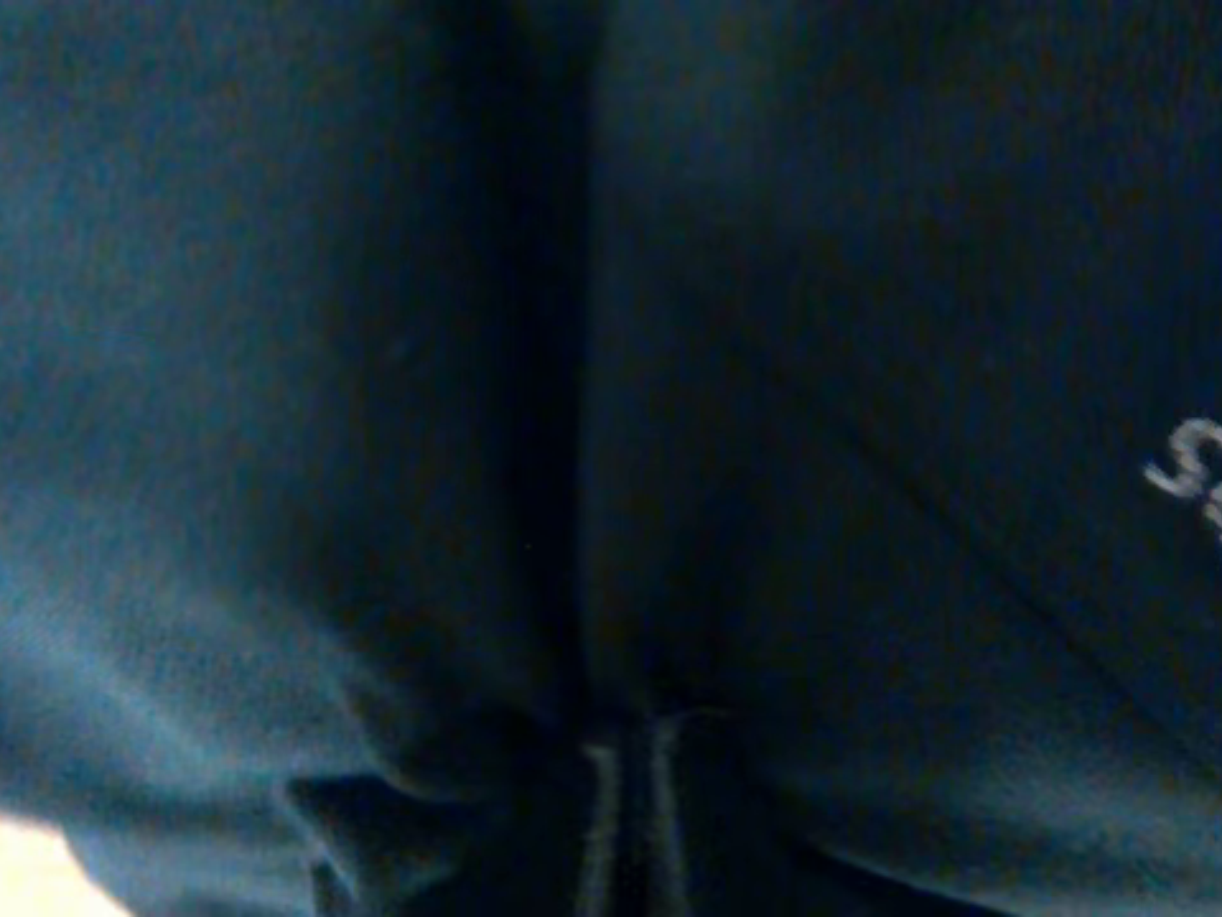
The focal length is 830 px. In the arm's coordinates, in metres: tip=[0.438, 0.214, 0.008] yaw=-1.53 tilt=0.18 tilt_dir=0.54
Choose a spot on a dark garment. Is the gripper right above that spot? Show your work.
Dark garment: pixel (528, 520)
Spot straight below the gripper: (640, 722)
Gap right in the image ≈ -0.013 m
Gap up in the image ≈ 0.025 m
Image right, in the arm's axes = (cos(yaw), sin(yaw)) = (cos(-1.53), sin(-1.53)) = (0.041, -0.999)
Image up, in the arm's axes = (-sin(yaw), cos(yaw)) = (0.999, 0.041)
Move = gap right × image right + gap up × image up = -0.013 × (0.041, -0.999) + 0.025 × (0.999, 0.041) = (0.024, 0.014) m
Goal = tip + move = (0.438, 0.214) + (0.024, 0.014) = (0.462, 0.228) m
Length of the move = √(0.024² + 0.014²) = 0.028 m
Lined up (within 0.02 m)? 0.028 ≥ 0.02, so no
